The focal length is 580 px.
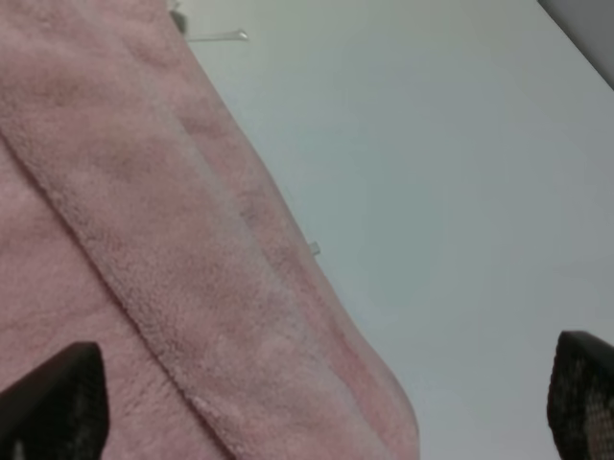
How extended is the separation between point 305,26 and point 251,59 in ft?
0.134

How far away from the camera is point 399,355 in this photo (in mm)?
260

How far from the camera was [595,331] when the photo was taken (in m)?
0.309

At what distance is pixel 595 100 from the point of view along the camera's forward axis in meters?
0.374

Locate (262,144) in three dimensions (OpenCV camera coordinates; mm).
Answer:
(-19, -41, 266)

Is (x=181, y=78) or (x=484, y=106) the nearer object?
(x=181, y=78)

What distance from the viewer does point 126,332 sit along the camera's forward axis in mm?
211

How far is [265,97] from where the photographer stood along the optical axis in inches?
10.86

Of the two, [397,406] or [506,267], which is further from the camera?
[506,267]

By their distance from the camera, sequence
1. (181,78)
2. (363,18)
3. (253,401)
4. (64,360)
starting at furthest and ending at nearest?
1. (363,18)
2. (181,78)
3. (253,401)
4. (64,360)

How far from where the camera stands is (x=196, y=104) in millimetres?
258

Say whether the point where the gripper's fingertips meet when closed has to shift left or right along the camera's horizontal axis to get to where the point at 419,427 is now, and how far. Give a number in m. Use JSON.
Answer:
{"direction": "right", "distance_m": 0.045}

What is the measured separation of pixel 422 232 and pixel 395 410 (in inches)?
3.56

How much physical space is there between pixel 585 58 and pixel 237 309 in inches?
12.09

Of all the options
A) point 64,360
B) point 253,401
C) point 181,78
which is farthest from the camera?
point 181,78

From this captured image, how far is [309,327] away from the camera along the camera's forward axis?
0.794 ft

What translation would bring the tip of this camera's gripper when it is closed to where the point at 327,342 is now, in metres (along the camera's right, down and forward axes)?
(0.005, 0.016, 0.124)

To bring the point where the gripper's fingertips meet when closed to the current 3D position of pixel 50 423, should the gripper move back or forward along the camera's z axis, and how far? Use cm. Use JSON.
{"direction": "back", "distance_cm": 2.4}

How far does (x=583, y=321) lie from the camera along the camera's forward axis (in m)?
0.308

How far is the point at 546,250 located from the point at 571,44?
0.155 meters

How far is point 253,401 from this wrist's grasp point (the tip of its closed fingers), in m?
0.086

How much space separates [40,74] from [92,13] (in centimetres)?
3.9

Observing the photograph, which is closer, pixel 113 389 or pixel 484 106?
pixel 113 389

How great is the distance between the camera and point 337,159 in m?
0.282

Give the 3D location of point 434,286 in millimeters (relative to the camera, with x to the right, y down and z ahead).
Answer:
(63, 26, 279)

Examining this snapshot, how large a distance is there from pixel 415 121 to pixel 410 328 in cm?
11.3

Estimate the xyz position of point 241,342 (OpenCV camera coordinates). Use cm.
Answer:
(-2.2, 3.8, 20.2)
